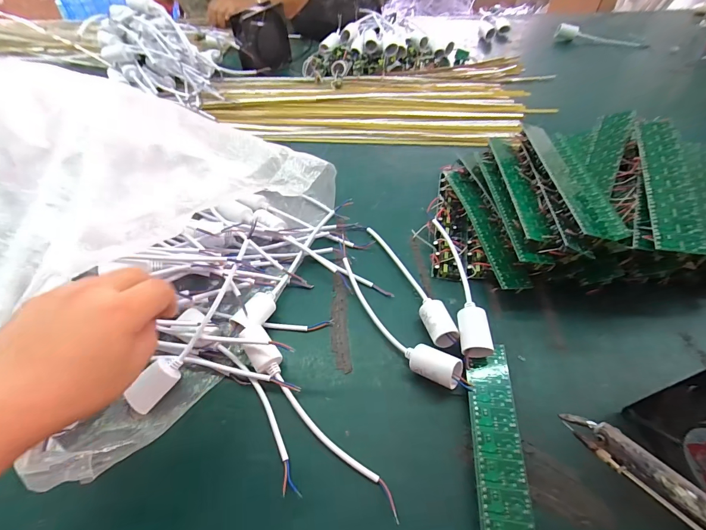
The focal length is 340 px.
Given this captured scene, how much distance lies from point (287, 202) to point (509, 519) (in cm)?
42.9

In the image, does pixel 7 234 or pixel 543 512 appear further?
pixel 7 234

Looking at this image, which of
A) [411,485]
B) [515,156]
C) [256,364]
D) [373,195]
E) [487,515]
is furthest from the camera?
[373,195]

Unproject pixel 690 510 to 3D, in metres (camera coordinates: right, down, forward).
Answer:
(0.177, 0.129, 0.178)

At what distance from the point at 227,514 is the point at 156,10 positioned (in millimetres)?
827

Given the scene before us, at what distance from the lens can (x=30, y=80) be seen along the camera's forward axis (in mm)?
465

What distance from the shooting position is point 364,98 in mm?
647

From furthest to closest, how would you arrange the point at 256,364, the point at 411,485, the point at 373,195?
the point at 373,195
the point at 256,364
the point at 411,485

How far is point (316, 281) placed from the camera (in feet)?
1.361

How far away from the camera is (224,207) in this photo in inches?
16.82

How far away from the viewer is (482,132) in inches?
23.23

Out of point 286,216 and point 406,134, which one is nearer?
point 286,216

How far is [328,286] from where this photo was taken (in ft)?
1.341

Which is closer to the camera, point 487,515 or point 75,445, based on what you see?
point 487,515

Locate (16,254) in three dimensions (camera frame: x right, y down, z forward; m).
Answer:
(-0.299, -0.009, 0.302)

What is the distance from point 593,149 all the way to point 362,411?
425 millimetres

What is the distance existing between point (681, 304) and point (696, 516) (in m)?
0.290

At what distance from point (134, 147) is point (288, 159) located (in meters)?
0.182

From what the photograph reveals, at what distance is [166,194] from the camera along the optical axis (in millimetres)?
380

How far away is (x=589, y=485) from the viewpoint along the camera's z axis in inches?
11.03

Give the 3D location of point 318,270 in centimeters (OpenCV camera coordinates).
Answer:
(-4.3, 0.7, 42.4)

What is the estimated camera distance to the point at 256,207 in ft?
1.531

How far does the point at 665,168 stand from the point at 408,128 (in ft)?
1.230
